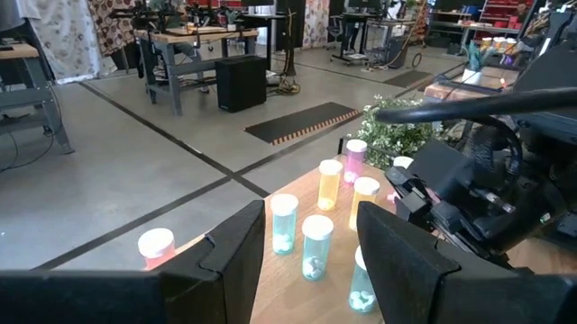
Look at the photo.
Along the approach direction, how far is the yellow bottle at 331,166 past the fingertips? -> 229 millimeters
Say whether the pink bottle at 355,144 is less than 230 millimeters from the pincer tips. Return a boolean. -> false
Where's the yellow bottle at 331,166 relative to the claw, left or right? -> right
